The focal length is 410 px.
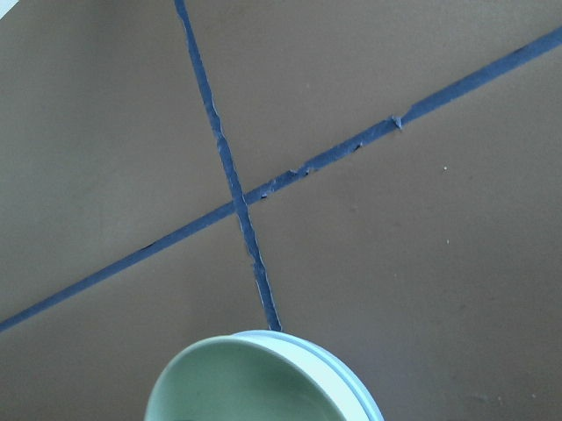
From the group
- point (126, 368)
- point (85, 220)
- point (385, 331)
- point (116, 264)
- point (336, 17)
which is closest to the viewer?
point (385, 331)

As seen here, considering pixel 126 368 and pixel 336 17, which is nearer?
pixel 336 17

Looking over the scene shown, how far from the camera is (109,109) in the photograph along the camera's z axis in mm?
404

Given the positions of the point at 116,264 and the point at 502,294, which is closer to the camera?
the point at 502,294

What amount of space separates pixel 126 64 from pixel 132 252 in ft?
0.619

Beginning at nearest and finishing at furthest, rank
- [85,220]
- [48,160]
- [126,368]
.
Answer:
[126,368] < [85,220] < [48,160]

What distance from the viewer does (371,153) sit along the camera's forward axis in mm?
272

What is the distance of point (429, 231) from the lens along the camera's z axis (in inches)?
9.75

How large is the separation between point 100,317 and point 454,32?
0.360 metres

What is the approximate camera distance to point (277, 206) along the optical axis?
0.981 feet

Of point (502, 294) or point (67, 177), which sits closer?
point (502, 294)

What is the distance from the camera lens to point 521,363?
216 millimetres

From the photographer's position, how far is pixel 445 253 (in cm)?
24.2

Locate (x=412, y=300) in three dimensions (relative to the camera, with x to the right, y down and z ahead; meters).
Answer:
(0.079, 0.055, 0.246)

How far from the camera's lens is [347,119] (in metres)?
0.284

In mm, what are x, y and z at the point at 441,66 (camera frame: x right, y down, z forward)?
(102, -92, 260)

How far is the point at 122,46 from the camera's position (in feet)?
1.346

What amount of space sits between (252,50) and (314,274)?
18.9 cm

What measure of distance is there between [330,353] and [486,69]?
0.202 m

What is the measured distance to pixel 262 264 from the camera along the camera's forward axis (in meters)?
0.296

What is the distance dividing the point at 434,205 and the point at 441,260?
3.4 cm

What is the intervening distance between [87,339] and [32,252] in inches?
4.96

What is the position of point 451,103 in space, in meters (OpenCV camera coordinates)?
(0.106, -0.066, 0.254)
